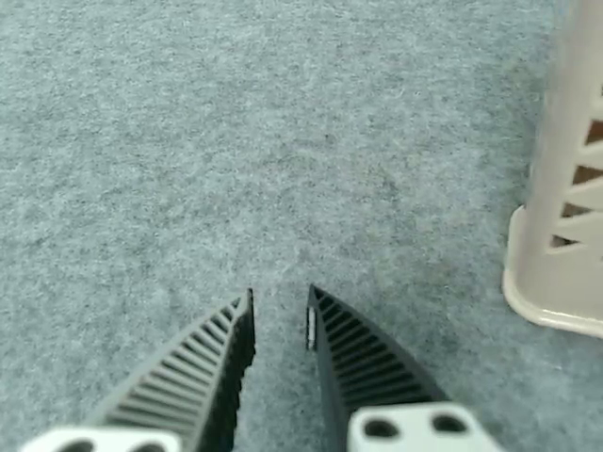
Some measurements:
| the spot at x=405, y=113 depth value | 275 mm |
| greater camera distance (the spot at x=209, y=346, the spot at x=472, y=193) | the spot at x=472, y=193 |
| measured depth of the spot at x=221, y=252 | 215 mm |
| the spot at x=386, y=264 camera distance | 214 mm |
| point-to-point distance the spot at x=472, y=193–the spot at x=167, y=300 | 174 mm |
| distance camera to the spot at x=294, y=309 | 199 mm |
| sensor-to-spot at x=167, y=300 distance | 204 mm |
